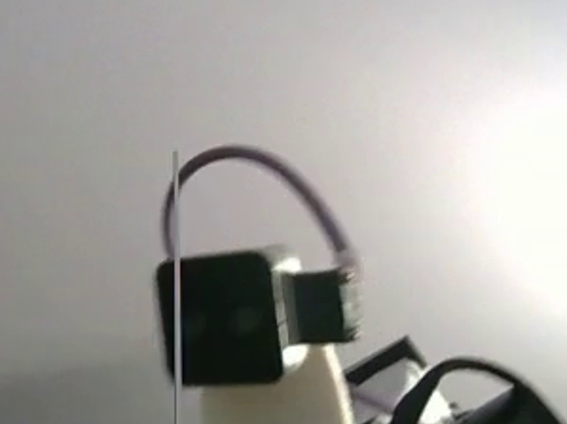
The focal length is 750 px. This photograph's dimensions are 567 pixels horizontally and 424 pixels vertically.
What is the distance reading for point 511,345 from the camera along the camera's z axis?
0.81m

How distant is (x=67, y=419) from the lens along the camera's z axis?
741mm

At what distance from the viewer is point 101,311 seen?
0.76 meters

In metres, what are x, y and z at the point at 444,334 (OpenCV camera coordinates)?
(0.165, 0.127, 0.800)

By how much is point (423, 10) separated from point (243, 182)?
10.54 inches

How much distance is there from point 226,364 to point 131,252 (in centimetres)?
55.3

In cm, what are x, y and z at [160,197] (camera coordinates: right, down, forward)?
(-13.0, -1.5, 77.4)

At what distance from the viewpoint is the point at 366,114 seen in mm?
808

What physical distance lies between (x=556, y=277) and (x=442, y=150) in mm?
178

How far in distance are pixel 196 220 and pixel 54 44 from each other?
24.2 centimetres

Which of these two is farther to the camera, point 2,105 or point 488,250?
point 488,250

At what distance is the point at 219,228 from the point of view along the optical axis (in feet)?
2.54

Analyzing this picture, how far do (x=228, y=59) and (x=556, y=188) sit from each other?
1.217 ft

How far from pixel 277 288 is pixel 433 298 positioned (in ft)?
1.96

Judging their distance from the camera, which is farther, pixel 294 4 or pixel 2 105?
pixel 294 4

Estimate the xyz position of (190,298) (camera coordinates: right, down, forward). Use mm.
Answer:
(-30, 28, 236)

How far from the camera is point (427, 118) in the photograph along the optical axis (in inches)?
32.14

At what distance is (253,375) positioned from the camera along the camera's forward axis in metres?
0.23

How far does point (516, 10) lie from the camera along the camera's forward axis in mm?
838

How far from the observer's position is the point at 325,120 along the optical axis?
802 millimetres
